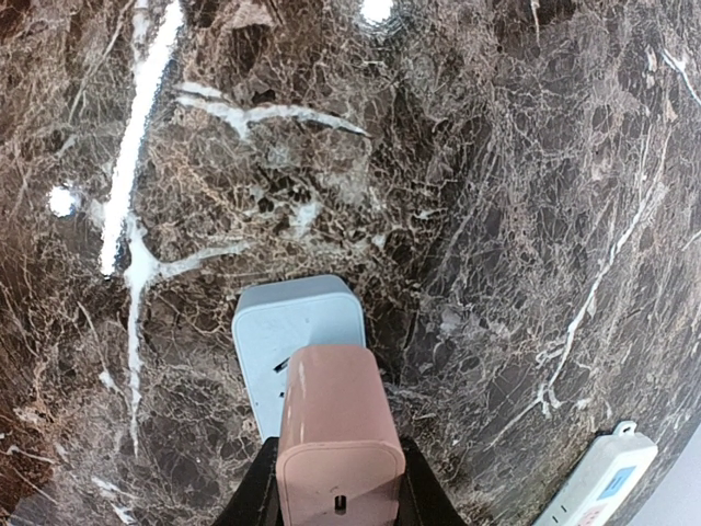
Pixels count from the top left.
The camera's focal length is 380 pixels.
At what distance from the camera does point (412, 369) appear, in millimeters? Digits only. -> 166
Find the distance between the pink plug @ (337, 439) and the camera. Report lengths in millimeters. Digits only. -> 69
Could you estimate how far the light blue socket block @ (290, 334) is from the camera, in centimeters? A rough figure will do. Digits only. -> 12
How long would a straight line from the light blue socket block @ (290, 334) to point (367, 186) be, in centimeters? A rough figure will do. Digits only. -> 6
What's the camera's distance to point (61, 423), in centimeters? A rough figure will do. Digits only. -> 14
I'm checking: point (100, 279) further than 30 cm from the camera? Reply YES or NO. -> NO
